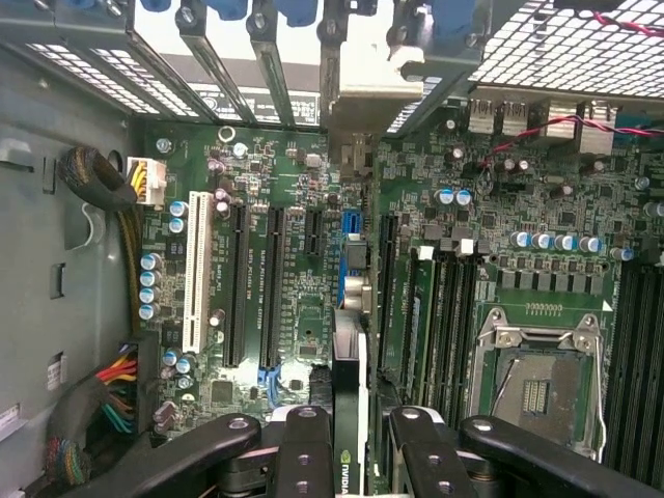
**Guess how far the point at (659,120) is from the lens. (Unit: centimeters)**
I'd say 22.1 centimeters.

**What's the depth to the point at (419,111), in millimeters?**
Roughly 173 millimeters from the viewpoint.

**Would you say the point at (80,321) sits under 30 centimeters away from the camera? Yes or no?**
Yes.

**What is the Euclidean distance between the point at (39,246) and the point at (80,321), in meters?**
Just about 0.045 meters.

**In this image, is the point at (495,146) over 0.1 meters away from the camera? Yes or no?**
Yes.

